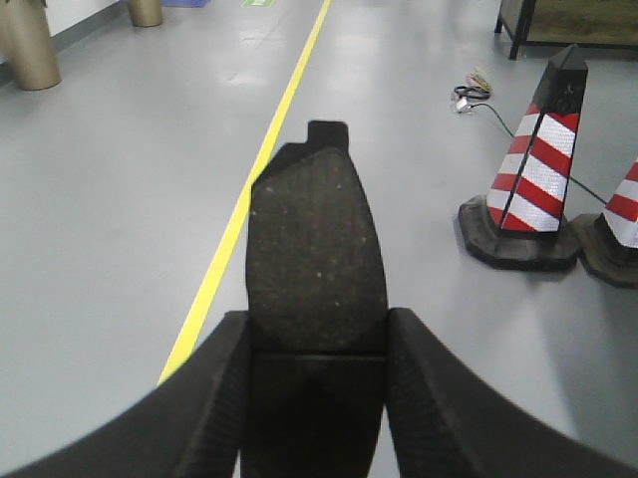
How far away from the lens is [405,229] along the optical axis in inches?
69.88

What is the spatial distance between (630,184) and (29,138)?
8.196 feet

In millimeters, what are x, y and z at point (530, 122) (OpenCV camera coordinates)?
(637, -305, 1479)

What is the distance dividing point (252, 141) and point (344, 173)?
85.78 inches

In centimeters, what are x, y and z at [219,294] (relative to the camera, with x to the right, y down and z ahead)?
(-30.0, 21.5, 150.7)

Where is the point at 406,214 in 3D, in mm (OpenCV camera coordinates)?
(332, -37, 1847)

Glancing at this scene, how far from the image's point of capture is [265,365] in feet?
0.598

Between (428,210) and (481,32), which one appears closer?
(428,210)

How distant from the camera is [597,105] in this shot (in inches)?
104.16

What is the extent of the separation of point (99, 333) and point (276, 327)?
1.374 metres

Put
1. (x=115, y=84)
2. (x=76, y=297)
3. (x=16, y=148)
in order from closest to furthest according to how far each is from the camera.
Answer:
(x=76, y=297) → (x=16, y=148) → (x=115, y=84)

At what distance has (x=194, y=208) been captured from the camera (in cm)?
187.9

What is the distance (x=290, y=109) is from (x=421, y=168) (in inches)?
33.45

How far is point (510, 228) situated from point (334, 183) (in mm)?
1562

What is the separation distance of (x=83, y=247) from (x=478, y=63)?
2595 millimetres

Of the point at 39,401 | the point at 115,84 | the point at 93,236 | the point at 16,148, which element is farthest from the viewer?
the point at 115,84

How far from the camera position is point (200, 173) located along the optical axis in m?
2.084

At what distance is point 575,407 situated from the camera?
1.211 metres

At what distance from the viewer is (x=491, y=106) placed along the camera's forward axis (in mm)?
2638

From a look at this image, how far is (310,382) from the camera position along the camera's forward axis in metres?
0.180

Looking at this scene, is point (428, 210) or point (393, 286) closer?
point (393, 286)

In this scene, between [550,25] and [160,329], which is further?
[550,25]

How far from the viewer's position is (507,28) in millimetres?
3372
